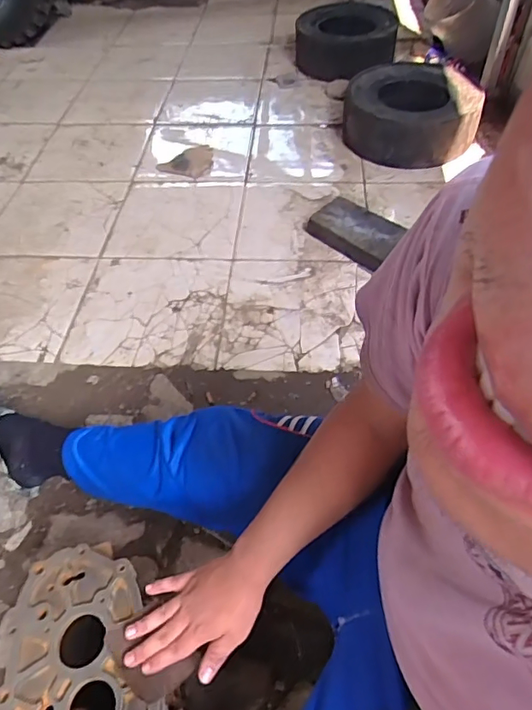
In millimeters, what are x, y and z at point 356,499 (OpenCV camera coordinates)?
(106, 169, 584)

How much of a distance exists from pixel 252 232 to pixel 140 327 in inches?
18.44

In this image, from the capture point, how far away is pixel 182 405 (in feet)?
3.752

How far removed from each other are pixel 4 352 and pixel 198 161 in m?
0.969

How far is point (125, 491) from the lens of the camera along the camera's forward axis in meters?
0.907

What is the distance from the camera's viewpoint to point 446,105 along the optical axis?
5.317ft

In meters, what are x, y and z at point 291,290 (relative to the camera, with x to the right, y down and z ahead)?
(0.070, -0.178, 1.371)

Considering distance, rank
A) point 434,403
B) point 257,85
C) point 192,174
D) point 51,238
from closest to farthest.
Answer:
point 434,403 < point 51,238 < point 192,174 < point 257,85

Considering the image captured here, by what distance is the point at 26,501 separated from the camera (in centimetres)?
104.1

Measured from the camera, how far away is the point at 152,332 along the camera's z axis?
1.308 meters

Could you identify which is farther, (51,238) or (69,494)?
(51,238)

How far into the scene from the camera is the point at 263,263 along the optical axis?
144.9 cm

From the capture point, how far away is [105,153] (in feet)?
6.099

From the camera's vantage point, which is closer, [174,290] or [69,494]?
[69,494]

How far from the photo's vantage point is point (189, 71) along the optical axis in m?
2.237

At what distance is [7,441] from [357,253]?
992 millimetres

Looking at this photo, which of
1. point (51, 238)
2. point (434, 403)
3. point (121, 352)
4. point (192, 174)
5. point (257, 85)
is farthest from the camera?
point (257, 85)

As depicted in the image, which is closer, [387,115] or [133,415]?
[133,415]

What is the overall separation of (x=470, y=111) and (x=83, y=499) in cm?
155.8

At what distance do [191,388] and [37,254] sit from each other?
75.1 cm

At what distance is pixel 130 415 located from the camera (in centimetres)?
112.3

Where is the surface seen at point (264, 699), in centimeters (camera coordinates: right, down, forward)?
(-0.2, 55.2, 79.7)

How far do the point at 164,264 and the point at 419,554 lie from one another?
1.226 metres
